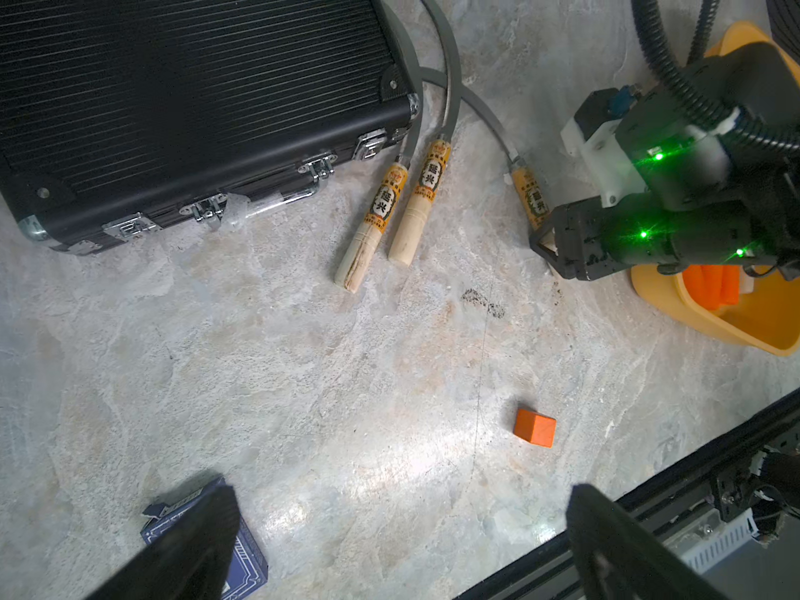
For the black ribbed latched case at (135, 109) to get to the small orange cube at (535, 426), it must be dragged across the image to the right.
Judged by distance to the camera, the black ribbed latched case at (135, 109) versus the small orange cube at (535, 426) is closer.
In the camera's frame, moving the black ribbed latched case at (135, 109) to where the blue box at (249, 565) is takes 5.3 cm right, 33.0 cm down and 5.4 cm forward.
